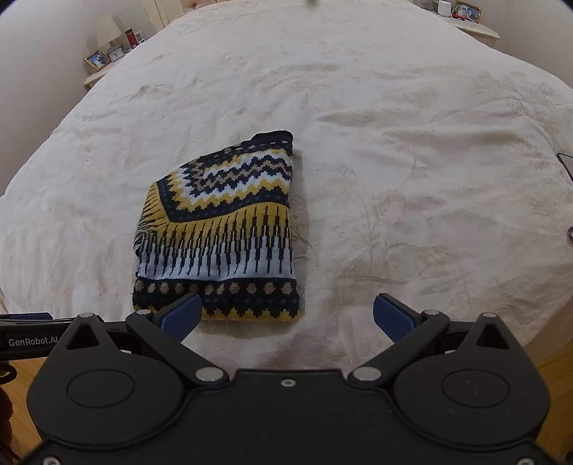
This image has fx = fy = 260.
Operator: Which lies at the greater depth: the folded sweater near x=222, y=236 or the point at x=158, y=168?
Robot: The point at x=158, y=168.
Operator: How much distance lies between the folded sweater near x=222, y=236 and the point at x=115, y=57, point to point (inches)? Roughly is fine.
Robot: 75 inches.
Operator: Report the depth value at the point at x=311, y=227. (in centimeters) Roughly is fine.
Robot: 32 centimeters.
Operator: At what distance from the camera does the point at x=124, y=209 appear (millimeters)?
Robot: 390 millimeters.
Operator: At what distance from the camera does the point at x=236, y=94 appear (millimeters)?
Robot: 523 millimeters.
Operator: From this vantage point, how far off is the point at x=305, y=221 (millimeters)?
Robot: 329 millimeters.
